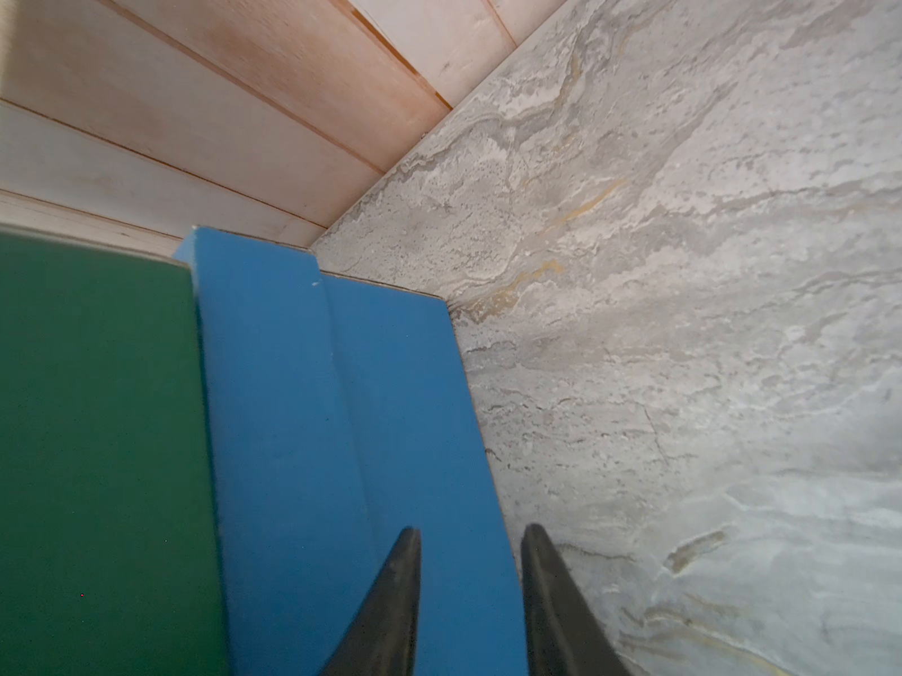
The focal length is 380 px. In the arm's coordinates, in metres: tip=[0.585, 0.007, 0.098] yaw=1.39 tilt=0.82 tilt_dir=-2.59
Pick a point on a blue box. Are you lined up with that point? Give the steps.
Blue box: at (306, 439)
Spot straight below the gripper: (585, 483)
Offset right in the picture ≈ -0.049 m
Offset up in the picture ≈ 0.024 m
Picture right, in the arm's axes = (cos(yaw), sin(yaw)) = (cos(1.39), sin(1.39)) = (0.180, 0.984)
Picture up, in the arm's axes = (-sin(yaw), cos(yaw)) = (-0.984, 0.180)
Move = offset right × picture right + offset up × picture up = -0.049 × (0.180, 0.984) + 0.024 × (-0.984, 0.180) = (-0.032, -0.044) m
New position = tip + move = (0.585, 0.007) + (-0.032, -0.044) = (0.553, -0.037) m
Length of the move = √((-0.032)² + (-0.044)²) = 0.054 m
Lined up (within 0.02 m)? 0.054 ≥ 0.02, so no
